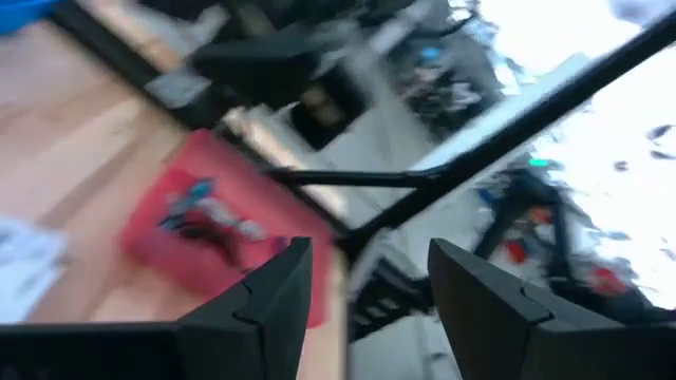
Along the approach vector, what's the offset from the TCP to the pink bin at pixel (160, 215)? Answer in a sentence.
In the pointing direction, the distance still to close between the jaws and the pink bin at pixel (160, 215) is 0.288 metres.
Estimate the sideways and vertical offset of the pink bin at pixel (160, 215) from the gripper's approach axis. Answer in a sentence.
In the gripper's own frame, pointing the fingers straight at the pink bin at pixel (160, 215) calls for a shift of 0.235 metres to the left and 0.115 metres down.
